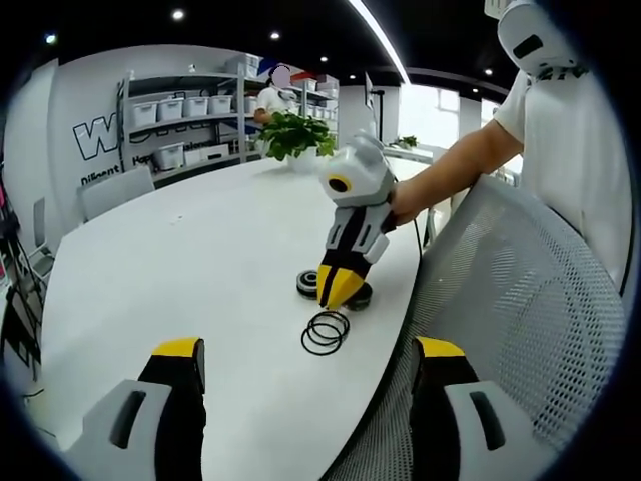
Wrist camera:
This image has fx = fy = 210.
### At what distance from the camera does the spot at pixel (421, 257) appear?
around 365 mm

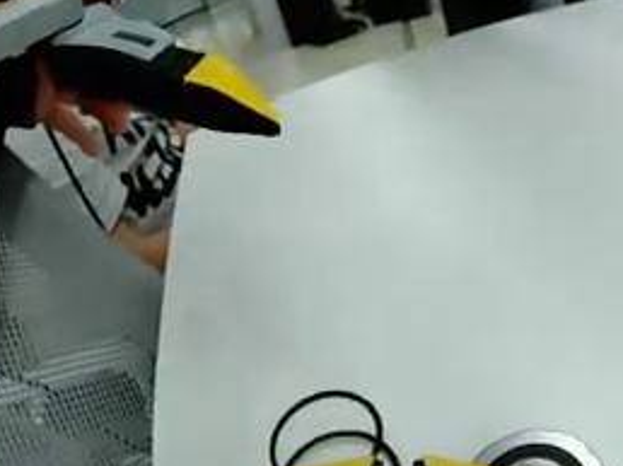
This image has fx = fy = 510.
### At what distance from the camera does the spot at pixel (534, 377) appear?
around 164 mm

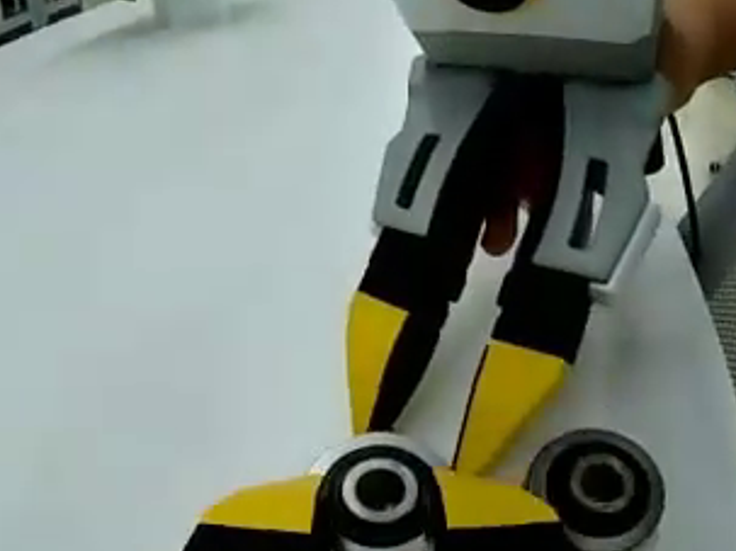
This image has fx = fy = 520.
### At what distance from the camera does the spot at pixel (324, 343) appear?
around 200 mm

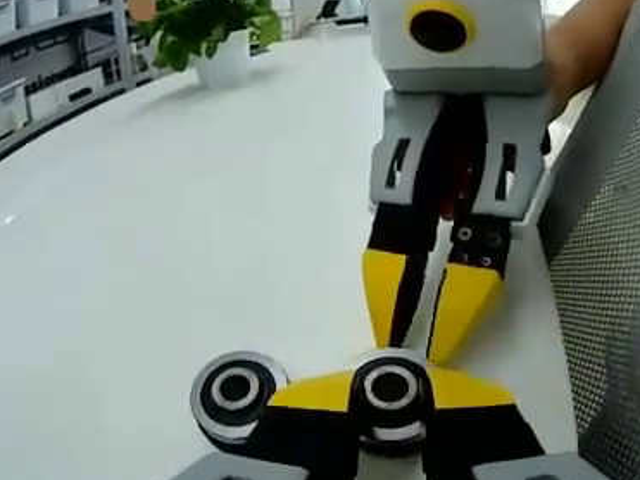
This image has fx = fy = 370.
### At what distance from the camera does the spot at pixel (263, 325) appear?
around 186 mm

